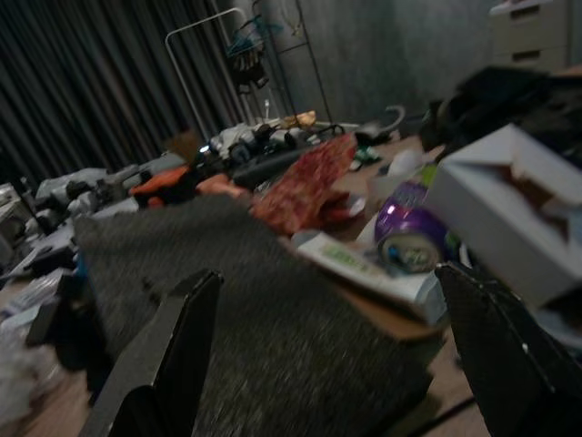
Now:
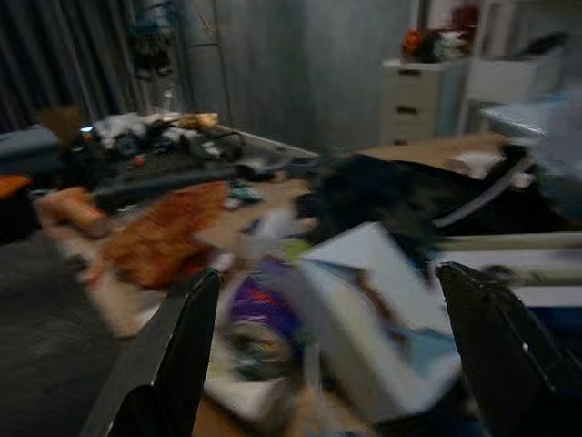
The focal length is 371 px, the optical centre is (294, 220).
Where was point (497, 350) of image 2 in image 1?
on the gripper
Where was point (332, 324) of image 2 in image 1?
[484, 213]
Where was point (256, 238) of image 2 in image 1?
[387, 177]
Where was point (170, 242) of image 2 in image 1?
[309, 193]
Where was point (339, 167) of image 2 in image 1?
[465, 85]
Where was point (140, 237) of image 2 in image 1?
[283, 194]
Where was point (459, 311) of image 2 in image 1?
on the gripper
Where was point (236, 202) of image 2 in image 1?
[358, 164]
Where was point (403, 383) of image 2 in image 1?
[570, 257]
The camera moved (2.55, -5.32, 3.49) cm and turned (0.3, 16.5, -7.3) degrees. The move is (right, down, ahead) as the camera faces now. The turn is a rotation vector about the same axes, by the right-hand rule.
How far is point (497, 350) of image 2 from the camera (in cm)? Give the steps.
Match in image 1: it moves with the camera, so can't triangulate
Estimated depth ≈ 7.9 cm
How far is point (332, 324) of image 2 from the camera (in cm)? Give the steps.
Match in image 1: (484, 213)
Lens distortion: small
Corrected for the turn = (484, 213) rotated by (-0.3, -16.5, 7.3) degrees = (363, 231)
Disparity in y = 231 - 324 = -93 px
Pixels from centre = 231 - 220 = 11 px
Depth = (focal length · move down - pixels from centre · move ahead) / disparity = (371 · (-5.32) - 11 · 3.49) / (-93) = (-1973.72 - 38.39) / (-93) = -2012.11 / (-93) = 21.6 cm
